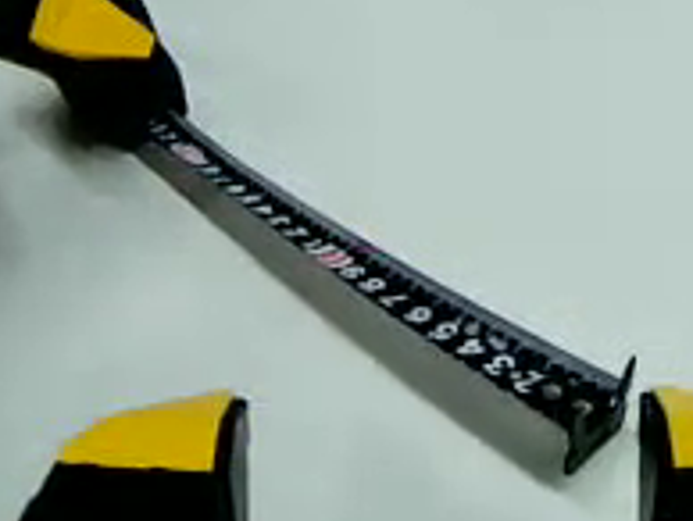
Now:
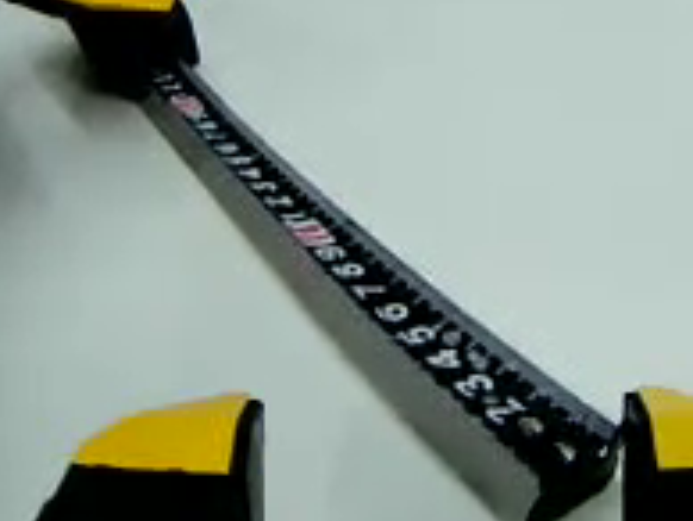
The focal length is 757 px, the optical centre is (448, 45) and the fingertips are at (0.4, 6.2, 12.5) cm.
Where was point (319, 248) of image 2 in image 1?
[342, 268]
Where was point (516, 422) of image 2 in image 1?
[539, 390]
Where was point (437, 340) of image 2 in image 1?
[461, 334]
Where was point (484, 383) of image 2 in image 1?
[507, 361]
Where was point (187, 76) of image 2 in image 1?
[180, 125]
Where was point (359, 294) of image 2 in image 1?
[386, 304]
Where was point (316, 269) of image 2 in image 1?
[342, 287]
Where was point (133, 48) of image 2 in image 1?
[120, 99]
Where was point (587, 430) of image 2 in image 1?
[598, 386]
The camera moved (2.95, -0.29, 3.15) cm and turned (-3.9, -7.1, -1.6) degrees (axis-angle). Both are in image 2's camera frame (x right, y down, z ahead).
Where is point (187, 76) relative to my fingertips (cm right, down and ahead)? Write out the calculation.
In image 1: (180, 125)
Lens distortion: small
Corrected for the turn = (180, 125) rotated by (3.9, 7.1, 1.6) degrees = (281, 65)
Disparity in x = 281 − 187 = 94 px
Pixels from centre = 281 − 448 = -167 px
Depth = (focal length × move right − pixels from centre × move ahead) ÷ disparity = (757 × 2.95 − (-167) × 3.15) ÷ 94 = (2233.15 − (-526.05)) ÷ 94 = 2759.2 ÷ 94 = 29.4 cm
Right of the camera ≈ -10.6 cm
Down from the camera ≈ 1.3 cm
Offset = (right, down, depth) − fingertips = (-10.6, 1.3, 29.4) − (0.4, 6.2, 12.5) = (-11.0, -4.9, 16.9) cm
Is that point where the fingertips would close? no
